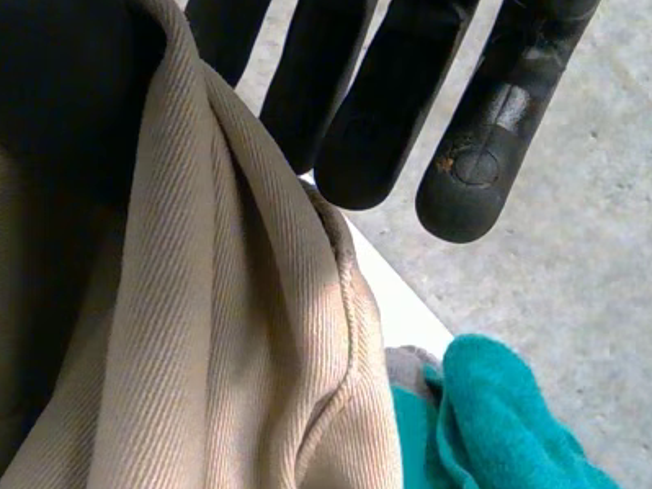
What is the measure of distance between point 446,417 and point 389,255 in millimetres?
380

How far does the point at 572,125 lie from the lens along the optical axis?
2.145 ft

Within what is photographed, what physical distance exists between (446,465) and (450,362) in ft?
0.269

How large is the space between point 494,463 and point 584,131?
0.443 metres

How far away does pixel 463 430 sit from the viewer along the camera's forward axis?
0.342 meters

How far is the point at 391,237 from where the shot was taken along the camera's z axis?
0.730 m

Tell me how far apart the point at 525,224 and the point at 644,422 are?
0.816ft

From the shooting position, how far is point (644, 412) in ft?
2.354

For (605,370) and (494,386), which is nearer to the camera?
(494,386)

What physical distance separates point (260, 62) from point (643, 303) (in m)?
0.472

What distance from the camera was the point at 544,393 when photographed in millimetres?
738

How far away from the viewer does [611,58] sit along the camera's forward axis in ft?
2.062

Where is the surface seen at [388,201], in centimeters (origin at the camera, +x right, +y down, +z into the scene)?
(6.7, -4.7, 72.0)

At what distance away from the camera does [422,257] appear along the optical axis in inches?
28.64

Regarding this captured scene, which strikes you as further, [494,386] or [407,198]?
[407,198]

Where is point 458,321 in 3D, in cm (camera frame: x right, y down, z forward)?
(14.6, 8.5, 73.9)

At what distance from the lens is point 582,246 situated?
26.91 inches

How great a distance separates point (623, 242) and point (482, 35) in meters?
0.251

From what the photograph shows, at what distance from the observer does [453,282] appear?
28.63 inches

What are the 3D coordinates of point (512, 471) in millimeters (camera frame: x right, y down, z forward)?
(82, 101, 297)
